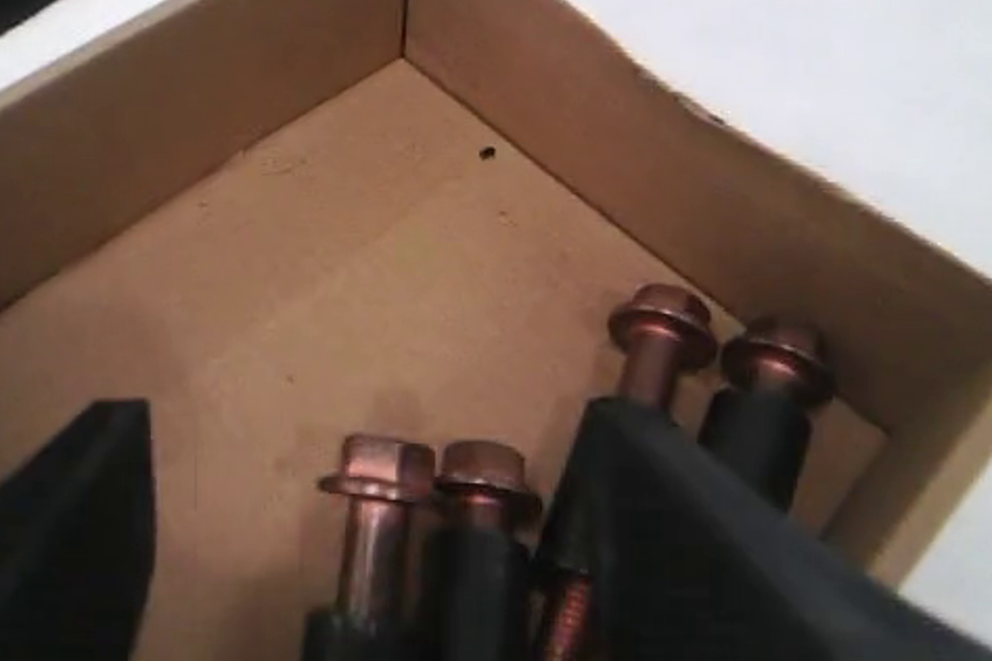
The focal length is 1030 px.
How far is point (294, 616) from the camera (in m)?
0.180
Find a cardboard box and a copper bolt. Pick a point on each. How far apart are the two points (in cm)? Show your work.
Cardboard box: at (354, 191), depth ≈ 23.3 cm
Copper bolt: at (484, 492), depth ≈ 17.9 cm
Offset in the image plane ≈ 5.7 cm
Depth offset = 23.3 - 17.9 = 5.4 cm
Straight-line distance = √(offset in the image plane² + depth offset²) = √(5.7² + 5.4²) = 7.9 cm
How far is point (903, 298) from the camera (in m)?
0.181
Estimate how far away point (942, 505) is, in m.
0.149
